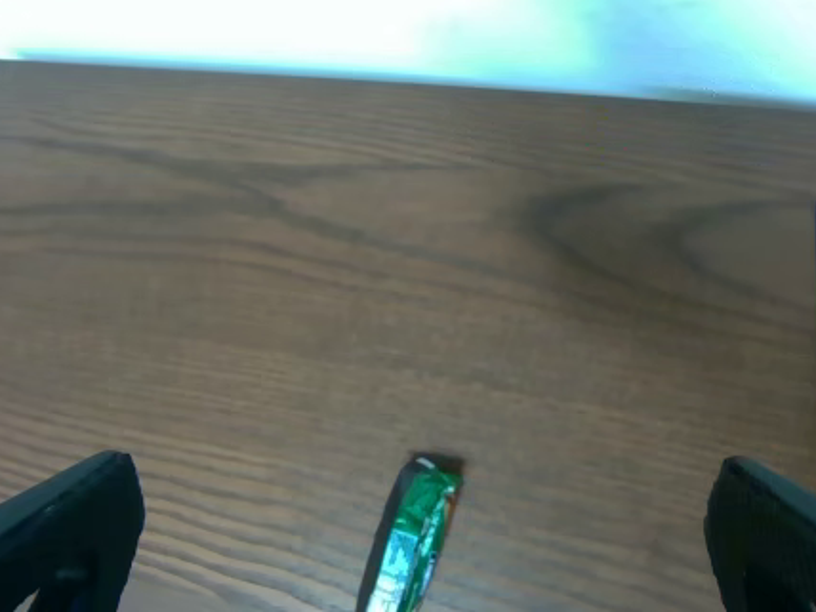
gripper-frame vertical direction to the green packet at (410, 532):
down
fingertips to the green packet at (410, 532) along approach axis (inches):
6.1
